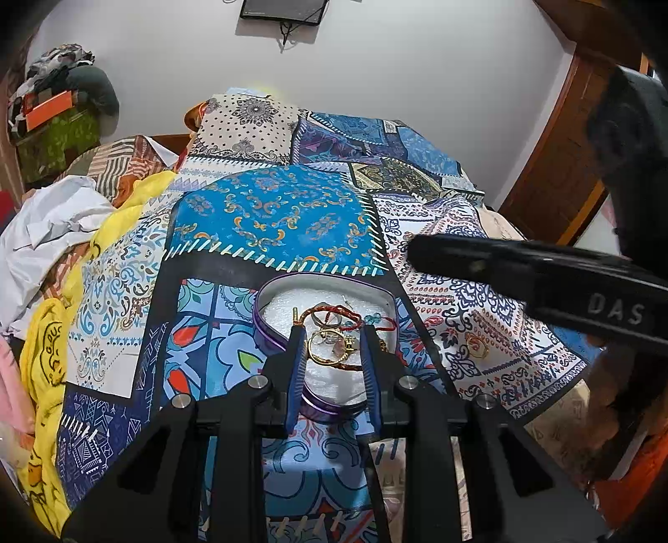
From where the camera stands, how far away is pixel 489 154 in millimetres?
1596

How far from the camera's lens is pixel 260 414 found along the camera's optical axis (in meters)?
0.067

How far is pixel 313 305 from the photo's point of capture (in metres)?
0.176

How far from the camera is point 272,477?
0.103 m

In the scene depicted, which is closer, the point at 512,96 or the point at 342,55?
the point at 342,55

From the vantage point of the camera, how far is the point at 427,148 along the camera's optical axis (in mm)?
698

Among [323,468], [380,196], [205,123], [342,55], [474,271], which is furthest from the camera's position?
[342,55]

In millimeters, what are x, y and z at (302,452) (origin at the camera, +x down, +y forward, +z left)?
(105, 119, 19)

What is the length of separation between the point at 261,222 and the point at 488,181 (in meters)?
2.196

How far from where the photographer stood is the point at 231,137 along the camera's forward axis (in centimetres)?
45.4

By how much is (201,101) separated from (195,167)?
1034 millimetres

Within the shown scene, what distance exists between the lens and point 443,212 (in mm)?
321

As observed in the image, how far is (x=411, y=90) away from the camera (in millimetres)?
1203

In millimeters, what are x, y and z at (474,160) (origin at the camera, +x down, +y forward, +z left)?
(-838, 1633, -1071)

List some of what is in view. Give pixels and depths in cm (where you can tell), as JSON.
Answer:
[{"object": "dark screen", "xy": [284, 10]}, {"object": "red braided thread bracelet", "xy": [334, 309]}, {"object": "yellow cloth", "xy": [125, 208], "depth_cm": 28.9}, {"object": "gold bangle", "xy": [329, 348]}, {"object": "patchwork bedspread", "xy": [272, 221], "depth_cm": 25.7}, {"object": "heart-shaped tin", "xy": [267, 301], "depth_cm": 16.6}]

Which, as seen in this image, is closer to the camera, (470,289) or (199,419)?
(199,419)

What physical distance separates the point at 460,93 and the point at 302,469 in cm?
186.2

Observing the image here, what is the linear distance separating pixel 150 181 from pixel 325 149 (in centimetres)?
41.1
